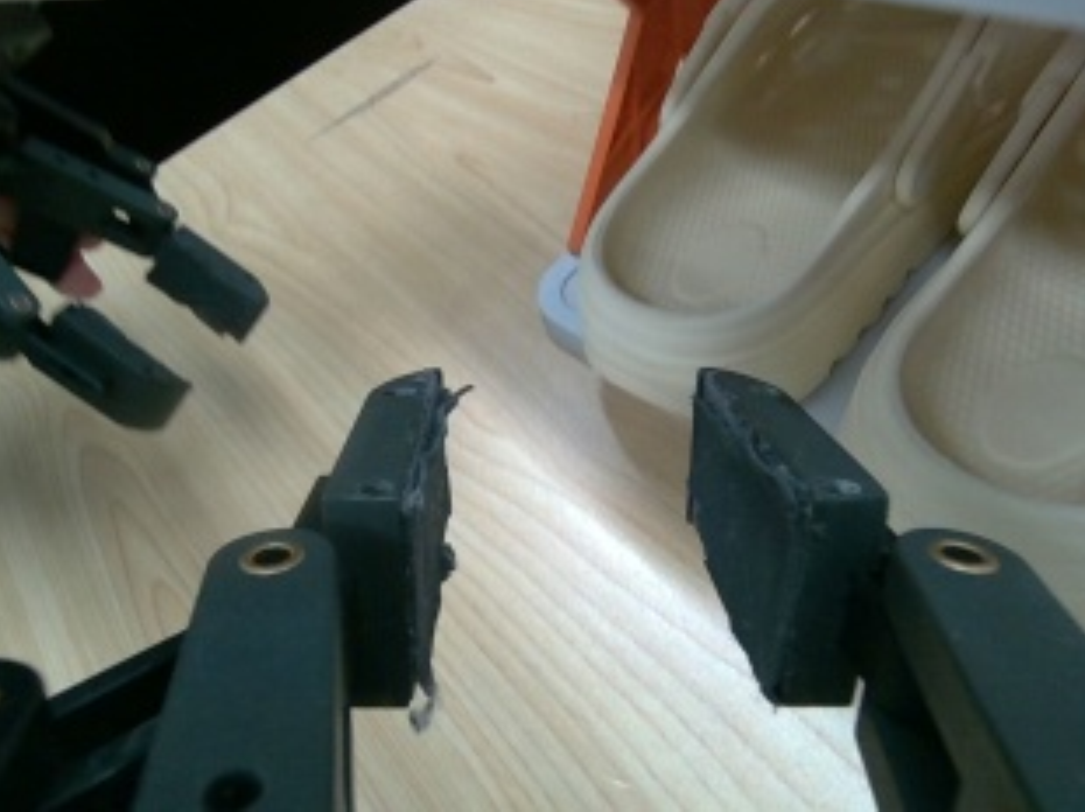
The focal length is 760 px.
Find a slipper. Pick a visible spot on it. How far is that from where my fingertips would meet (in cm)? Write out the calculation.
Where the fingertips would meet: pixel (569, 435), depth ≈ 11.2 cm
Slipper: pixel (775, 211), depth ≈ 25.8 cm
Ahead = object depth - fingertip depth = 25.8 - 11.2 = 14.6 cm
Right of the fingertips ≈ 8.1 cm
Down from the fingertips ≈ -6.8 cm
Distance = sqrt(ahead^2 + right^2 + down^2) = sqrt(14.6^2 + 8.1^2 + (-6.8)^2) = 18.0 cm
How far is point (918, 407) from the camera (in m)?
0.190
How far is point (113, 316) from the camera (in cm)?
38.1
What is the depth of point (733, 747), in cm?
20.4
